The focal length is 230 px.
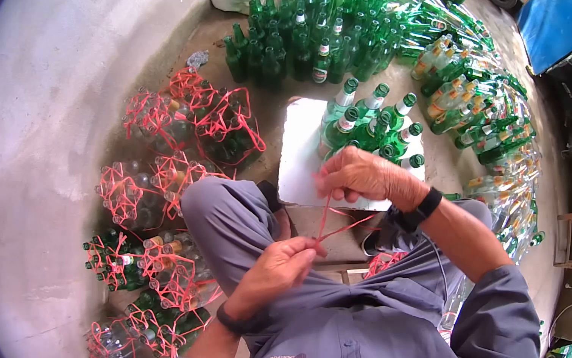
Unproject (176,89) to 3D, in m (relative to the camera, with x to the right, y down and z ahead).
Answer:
(-0.510, -0.401, 0.925)

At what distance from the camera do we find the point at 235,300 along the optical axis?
0.291 meters

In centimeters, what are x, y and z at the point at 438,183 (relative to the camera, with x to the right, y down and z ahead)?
(66.6, 1.8, 86.7)

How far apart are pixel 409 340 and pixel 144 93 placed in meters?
0.953

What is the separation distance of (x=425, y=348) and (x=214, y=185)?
0.421 m

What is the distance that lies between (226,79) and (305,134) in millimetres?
557

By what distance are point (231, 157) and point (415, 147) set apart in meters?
0.596

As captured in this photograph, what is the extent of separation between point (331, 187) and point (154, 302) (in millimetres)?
694

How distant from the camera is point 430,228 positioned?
289mm

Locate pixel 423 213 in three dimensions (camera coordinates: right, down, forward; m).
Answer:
(0.195, 0.049, 0.290)

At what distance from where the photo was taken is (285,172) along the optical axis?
0.664m

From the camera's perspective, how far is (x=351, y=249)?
32.17 inches

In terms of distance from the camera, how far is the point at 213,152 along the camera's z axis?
0.720m

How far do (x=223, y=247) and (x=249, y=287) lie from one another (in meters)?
0.105

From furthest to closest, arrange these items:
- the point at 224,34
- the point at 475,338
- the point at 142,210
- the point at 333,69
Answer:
the point at 224,34, the point at 333,69, the point at 142,210, the point at 475,338

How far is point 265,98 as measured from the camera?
1.010 metres

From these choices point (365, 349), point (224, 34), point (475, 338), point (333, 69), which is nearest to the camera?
point (475, 338)

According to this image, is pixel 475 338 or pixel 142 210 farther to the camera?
pixel 142 210

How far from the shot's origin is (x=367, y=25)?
31.47 inches

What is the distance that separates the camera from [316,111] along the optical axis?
697 millimetres

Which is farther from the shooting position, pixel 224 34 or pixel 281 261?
pixel 224 34

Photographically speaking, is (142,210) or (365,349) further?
(142,210)

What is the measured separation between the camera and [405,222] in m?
0.323
